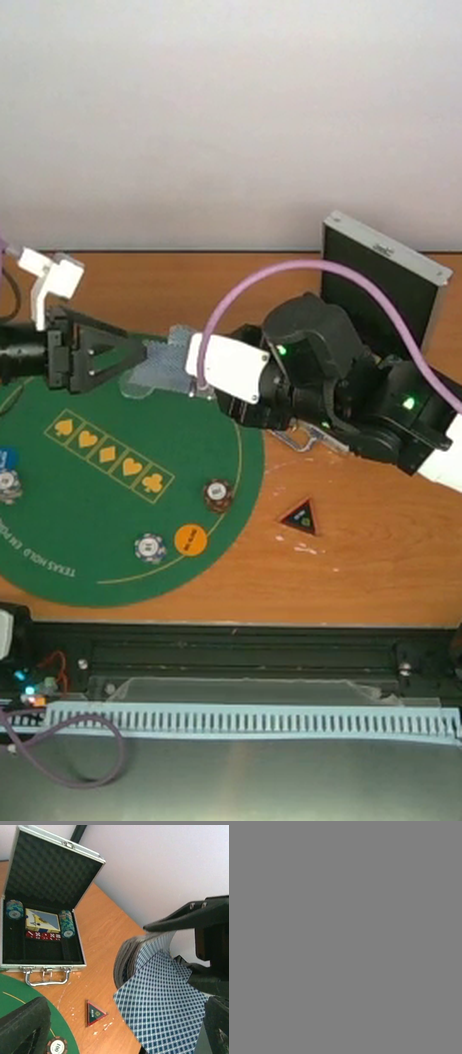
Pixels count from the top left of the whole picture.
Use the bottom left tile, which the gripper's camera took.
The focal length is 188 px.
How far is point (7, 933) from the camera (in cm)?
46.0
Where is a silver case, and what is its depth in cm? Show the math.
Position in the image: (44, 868)
Endpoints: (36, 970), (61, 837)
Size in pixels = √((61 - 36)² + (970 - 837)²) = 135 px
Physical size ≈ 31.3 cm
Distance from the camera = focal length × physical size / size in pixels = 188 × 31.3 / 135 = 43.6 cm
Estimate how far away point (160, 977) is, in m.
0.146
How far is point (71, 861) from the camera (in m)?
0.456
